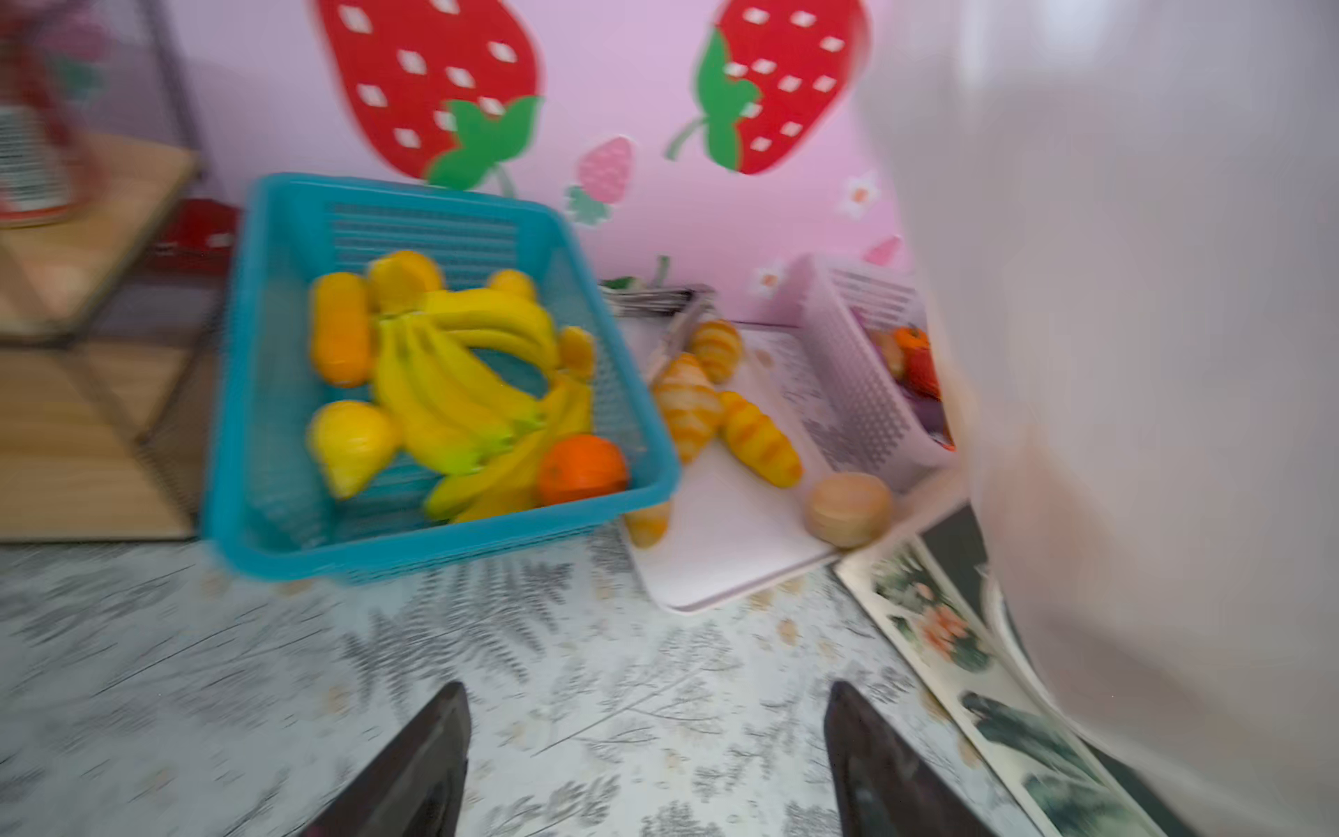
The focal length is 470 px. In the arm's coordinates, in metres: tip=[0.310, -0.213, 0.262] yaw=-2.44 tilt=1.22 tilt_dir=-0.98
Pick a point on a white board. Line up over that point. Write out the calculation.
White board: pixel (725, 550)
Where the gripper would land: (512, 833)
Offset right in the image ≈ 0.156 m
Offset up in the image ≈ 0.194 m
Image right, in the arm's axes = (cos(yaw), sin(yaw)) = (cos(-2.44), sin(-2.44)) = (-0.764, -0.645)
Image up, in the arm's axes = (-sin(yaw), cos(yaw)) = (0.645, -0.764)
Move = offset right * image right + offset up * image up = 0.156 * (-0.764, -0.645) + 0.194 * (0.645, -0.764) = (0.006, -0.249) m
Target = tip + move = (0.310, -0.213) + (0.006, -0.249) = (0.316, -0.462) m
Length of the move = sqrt(0.006^2 + (-0.249)^2) = 0.249 m
Lined up before the move (within 0.02 m)? 0.249 >= 0.02, so no
